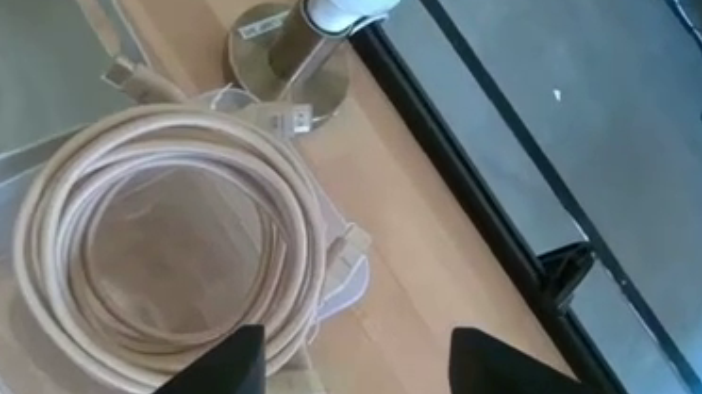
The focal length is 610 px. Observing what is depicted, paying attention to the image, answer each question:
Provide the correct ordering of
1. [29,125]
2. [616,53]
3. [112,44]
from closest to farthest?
[29,125] → [112,44] → [616,53]

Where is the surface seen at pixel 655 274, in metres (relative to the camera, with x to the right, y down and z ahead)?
(1.016, 0.263, 2.110)

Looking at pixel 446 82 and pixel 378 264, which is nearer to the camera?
pixel 378 264

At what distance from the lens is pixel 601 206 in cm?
208.3

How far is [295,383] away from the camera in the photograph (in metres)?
0.38

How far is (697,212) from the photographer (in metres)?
2.37

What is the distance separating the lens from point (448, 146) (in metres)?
0.51

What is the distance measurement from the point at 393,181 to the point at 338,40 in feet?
0.42

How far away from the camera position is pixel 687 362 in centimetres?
203.8

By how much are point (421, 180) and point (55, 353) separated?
30.4cm

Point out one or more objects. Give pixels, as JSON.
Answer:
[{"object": "coiled cable", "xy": [174, 251]}, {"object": "clear container", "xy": [6, 344]}]

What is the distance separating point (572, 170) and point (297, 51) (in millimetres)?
1814

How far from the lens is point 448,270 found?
0.49m

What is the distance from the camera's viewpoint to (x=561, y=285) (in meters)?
0.51

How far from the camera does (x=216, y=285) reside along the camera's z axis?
385mm

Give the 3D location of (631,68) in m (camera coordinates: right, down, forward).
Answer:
(1.072, -0.488, 2.484)

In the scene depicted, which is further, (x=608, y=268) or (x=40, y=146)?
(x=608, y=268)

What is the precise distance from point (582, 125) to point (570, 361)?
1.81 m
